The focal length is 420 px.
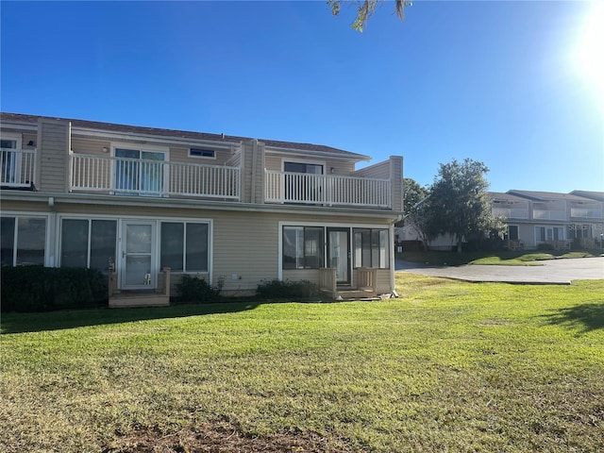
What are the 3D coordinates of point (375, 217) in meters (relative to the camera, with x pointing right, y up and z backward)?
(2.53, 0.31, -14.66)

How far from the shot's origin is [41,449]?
10.3 ft

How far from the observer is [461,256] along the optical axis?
36.0 m

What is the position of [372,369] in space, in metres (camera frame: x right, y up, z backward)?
(0.85, -1.72, -5.11)

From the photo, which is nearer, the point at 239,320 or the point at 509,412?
the point at 509,412

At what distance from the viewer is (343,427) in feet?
11.7

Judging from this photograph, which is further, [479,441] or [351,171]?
[351,171]

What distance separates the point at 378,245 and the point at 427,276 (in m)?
7.70

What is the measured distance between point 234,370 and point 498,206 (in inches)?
1790

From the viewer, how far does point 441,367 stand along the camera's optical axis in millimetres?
5195

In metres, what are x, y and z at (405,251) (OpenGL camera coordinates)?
(10.93, -2.65, -44.91)

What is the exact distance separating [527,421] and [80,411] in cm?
397

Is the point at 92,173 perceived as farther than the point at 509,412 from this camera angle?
Yes

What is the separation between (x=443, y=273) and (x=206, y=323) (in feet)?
61.2

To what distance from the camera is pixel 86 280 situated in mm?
10414

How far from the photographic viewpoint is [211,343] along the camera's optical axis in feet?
20.7

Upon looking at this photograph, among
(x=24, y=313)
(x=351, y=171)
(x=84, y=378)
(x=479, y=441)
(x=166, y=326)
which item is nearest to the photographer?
(x=479, y=441)

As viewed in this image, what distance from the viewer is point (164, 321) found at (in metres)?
8.35

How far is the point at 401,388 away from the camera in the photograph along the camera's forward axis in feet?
14.7

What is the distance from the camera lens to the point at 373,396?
4.22 metres

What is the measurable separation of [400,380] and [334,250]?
985cm

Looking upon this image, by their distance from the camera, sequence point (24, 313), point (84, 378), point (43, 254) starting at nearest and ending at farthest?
point (84, 378) < point (24, 313) < point (43, 254)

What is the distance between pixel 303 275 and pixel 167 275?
4.52m
